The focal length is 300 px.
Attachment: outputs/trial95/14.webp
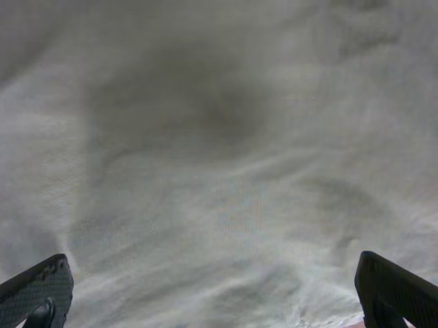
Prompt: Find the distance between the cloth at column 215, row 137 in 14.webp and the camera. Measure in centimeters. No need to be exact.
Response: It's roughly 12 cm from the lens.

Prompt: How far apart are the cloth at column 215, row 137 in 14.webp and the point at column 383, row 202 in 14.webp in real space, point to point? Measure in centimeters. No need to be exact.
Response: Approximately 12 cm.

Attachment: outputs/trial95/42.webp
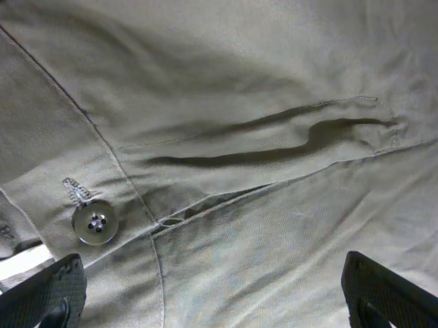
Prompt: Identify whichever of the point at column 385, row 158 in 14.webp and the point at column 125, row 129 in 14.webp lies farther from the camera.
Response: The point at column 385, row 158 in 14.webp, I'd say.

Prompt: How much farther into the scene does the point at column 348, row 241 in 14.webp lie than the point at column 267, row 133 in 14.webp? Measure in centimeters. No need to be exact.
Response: 5 cm, approximately.

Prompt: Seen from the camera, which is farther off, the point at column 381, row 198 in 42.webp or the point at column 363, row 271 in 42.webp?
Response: The point at column 381, row 198 in 42.webp is farther.

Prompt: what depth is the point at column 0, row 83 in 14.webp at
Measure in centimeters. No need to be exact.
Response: Close to 9 cm.

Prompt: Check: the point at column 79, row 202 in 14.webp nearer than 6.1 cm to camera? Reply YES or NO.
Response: NO

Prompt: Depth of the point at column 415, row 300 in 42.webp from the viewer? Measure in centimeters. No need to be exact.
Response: Roughly 6 cm.

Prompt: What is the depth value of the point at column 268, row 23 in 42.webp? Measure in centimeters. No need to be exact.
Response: Maybe 14 cm.

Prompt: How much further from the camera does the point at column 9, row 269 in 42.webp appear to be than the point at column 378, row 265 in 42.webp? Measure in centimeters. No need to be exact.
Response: 4 cm behind.

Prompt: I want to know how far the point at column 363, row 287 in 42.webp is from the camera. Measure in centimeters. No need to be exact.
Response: The camera is 8 cm from the point at column 363, row 287 in 42.webp.

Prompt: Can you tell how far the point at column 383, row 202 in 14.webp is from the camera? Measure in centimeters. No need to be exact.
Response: That's 18 cm.

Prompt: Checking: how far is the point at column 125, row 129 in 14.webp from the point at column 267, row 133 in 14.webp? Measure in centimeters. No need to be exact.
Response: Straight line: 6 cm.

